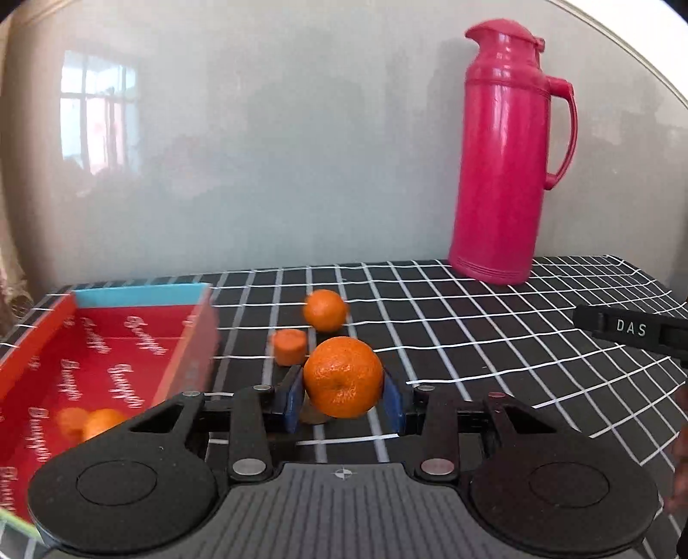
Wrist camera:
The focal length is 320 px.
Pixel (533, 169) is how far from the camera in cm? approx. 34.5 cm
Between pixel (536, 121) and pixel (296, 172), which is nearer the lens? pixel (536, 121)
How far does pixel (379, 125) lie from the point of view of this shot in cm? approx. 40.8 cm
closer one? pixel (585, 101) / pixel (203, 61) pixel (203, 61)
